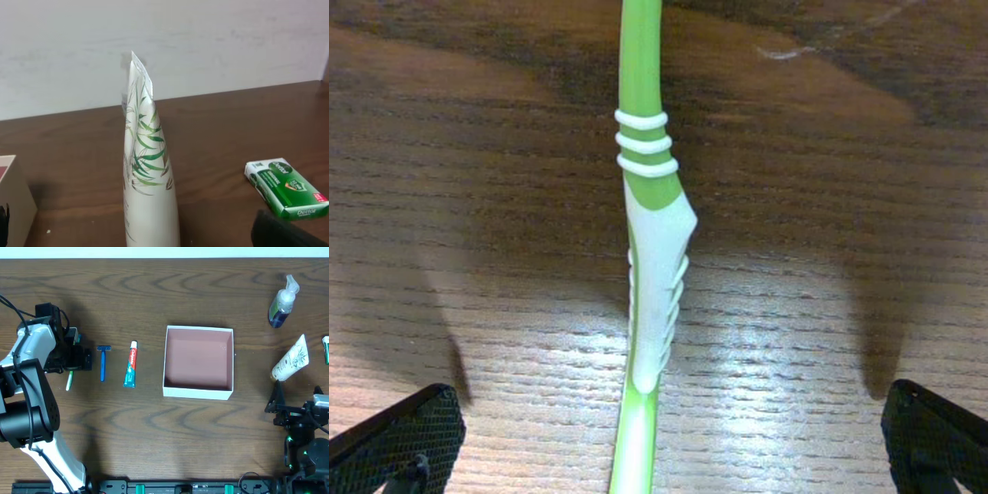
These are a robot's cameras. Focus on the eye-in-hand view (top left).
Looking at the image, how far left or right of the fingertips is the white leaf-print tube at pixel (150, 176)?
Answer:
Right 1.4 cm.
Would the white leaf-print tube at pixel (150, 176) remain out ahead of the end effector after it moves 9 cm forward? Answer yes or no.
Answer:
No.
